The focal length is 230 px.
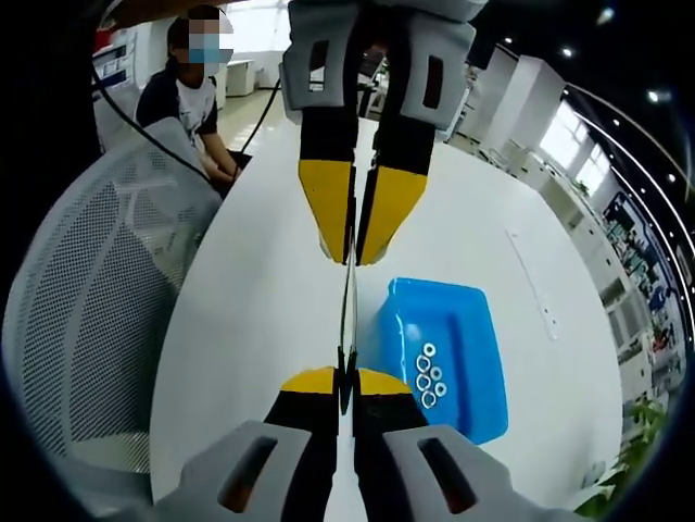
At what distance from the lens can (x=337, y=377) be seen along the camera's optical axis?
0.095m

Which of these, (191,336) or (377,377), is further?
(191,336)

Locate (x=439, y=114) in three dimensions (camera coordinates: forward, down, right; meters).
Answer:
(0.074, -0.061, 0.037)

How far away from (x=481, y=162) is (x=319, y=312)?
885mm

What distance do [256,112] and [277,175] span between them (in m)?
3.058

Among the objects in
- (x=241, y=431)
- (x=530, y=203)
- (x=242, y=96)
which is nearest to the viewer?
(x=241, y=431)

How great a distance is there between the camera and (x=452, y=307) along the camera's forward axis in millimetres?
256

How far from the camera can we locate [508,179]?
2.415 ft

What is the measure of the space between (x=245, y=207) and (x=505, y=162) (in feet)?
8.109

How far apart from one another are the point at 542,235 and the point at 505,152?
10.956ft

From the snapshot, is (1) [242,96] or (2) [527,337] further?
(1) [242,96]

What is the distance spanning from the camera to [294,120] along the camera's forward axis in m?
0.080

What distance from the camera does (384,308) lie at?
9.04 inches

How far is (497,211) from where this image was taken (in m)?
0.496

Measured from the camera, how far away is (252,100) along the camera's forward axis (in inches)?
110.86

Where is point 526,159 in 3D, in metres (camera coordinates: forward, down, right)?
(2.407, -1.596, 2.646)

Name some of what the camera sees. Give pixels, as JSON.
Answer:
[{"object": "tweezers", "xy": [349, 309]}]

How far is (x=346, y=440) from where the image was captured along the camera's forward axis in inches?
6.38
